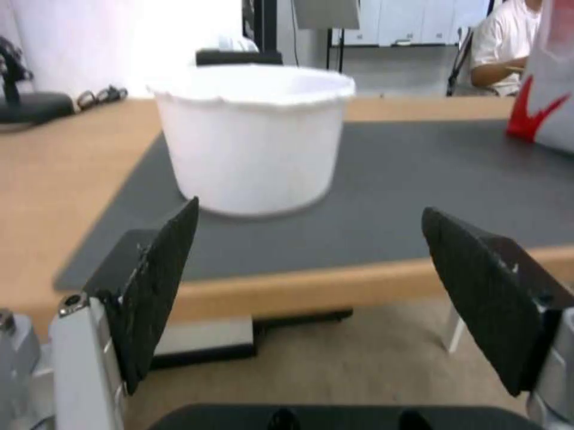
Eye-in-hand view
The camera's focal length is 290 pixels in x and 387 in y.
point <191, 73> / the bowl at <252, 137> distance: 18.3 cm
point <278, 369> / point <299, 391> distance: 10.6 cm
point <284, 145> / point <78, 206> distance: 24.7 cm
